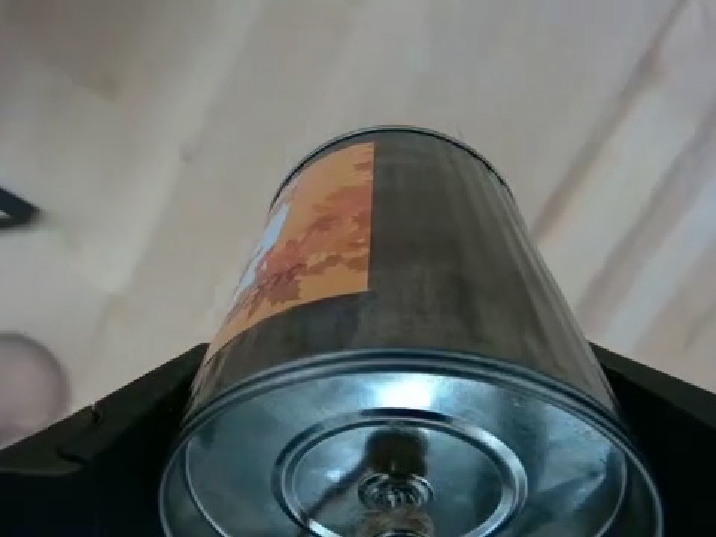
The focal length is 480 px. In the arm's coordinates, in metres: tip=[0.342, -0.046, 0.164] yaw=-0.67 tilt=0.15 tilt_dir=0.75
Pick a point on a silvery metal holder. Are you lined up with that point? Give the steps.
Silvery metal holder: at (396, 358)
Where the gripper would land: (382, 358)
Error right in the image ≈ -0.003 m
Error up in the image ≈ 0.018 m
Image right, in the arm's axes = (cos(yaw), sin(yaw)) = (cos(-0.67), sin(-0.67)) = (0.784, -0.621)
Image up, in the arm's axes = (-sin(yaw), cos(yaw)) = (0.621, 0.784)
Move = error right × image right + error up × image up = -0.003 × (0.784, -0.621) + 0.018 × (0.621, 0.784) = (0.009, 0.016) m
New position = tip + move = (0.342, -0.046) + (0.009, 0.016) = (0.351, -0.030) m
Distance to move = √(0.009² + 0.016²) = 0.018 m
Lined up (within 0.02 m)? 0.018 < 0.02, so yes
